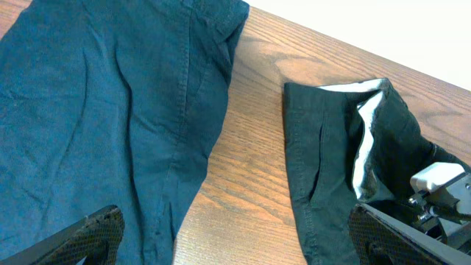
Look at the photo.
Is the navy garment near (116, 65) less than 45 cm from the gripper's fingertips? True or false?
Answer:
true
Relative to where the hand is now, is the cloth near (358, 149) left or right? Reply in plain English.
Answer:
The side of the gripper that the cloth near (358, 149) is on is the right.
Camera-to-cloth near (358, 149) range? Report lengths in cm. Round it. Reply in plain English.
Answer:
Relative to the camera, the cloth near (358, 149) sits at a depth of 38 cm.
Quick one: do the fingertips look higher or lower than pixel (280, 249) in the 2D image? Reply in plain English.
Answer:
In the 2D image, the fingertips appear higher than pixel (280, 249).
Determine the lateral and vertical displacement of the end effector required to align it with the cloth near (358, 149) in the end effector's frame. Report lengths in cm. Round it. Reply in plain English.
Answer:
To center the cloth near (358, 149) on the tool axis, the gripper moves 19 cm right and 12 cm down.
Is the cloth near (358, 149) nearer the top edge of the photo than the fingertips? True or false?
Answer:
True.
